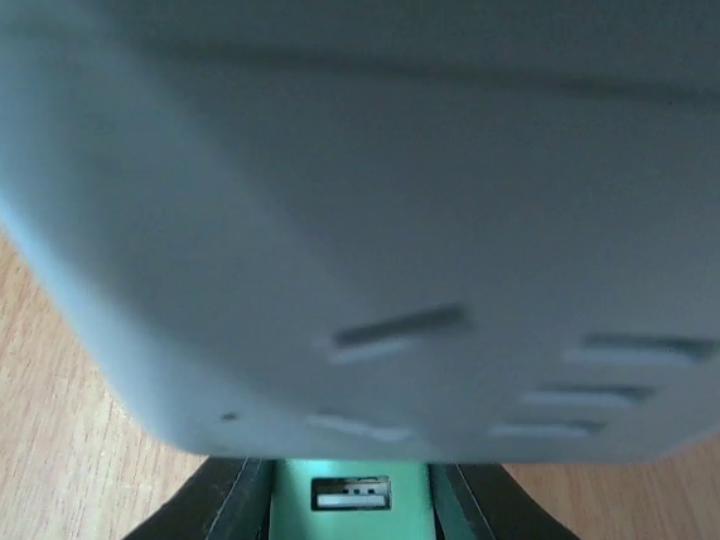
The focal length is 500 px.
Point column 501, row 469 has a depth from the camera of 2.8 inches.
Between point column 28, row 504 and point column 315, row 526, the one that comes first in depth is point column 315, row 526.
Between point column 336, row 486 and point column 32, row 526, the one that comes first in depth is point column 336, row 486.
